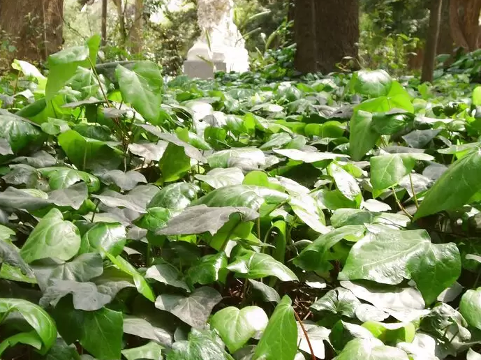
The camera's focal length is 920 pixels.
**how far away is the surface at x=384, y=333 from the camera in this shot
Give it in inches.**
37.2

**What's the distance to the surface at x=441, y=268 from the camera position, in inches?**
37.8

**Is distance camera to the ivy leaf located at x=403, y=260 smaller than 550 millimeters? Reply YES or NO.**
NO

